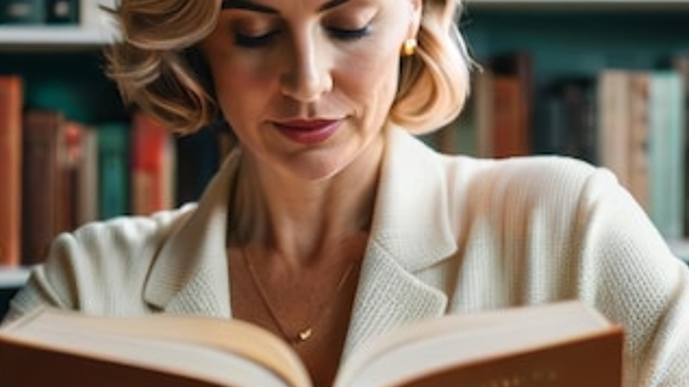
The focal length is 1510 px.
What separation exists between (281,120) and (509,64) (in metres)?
1.00

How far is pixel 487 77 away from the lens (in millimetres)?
2336

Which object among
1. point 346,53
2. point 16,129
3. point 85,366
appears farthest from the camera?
point 16,129

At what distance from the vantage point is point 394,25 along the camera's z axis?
1.41 meters

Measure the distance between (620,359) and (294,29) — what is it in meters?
0.51

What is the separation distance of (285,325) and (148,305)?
14cm

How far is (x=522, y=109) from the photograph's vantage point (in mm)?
2318

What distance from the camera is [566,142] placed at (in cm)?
232

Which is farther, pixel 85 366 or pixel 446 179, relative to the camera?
pixel 446 179

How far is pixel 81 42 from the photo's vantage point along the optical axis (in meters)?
2.24

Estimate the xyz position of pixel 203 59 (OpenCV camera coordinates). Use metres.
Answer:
(-0.15, -0.14, 1.57)

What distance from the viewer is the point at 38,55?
250 centimetres

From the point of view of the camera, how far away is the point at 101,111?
8.24 ft

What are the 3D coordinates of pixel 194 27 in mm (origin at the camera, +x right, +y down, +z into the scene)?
(-138, -153, 1393)

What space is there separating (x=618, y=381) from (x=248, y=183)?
686 millimetres

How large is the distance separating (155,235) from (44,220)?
2.36ft

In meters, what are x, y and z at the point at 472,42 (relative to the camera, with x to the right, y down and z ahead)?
(0.22, -0.25, 2.53)

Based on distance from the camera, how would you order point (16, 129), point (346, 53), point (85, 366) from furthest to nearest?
point (16, 129)
point (346, 53)
point (85, 366)

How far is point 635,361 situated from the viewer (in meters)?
1.36

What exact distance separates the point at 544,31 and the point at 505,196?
3.59 ft

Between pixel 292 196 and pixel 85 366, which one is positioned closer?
pixel 85 366

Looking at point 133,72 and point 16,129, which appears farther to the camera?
point 16,129

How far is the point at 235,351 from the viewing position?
103cm
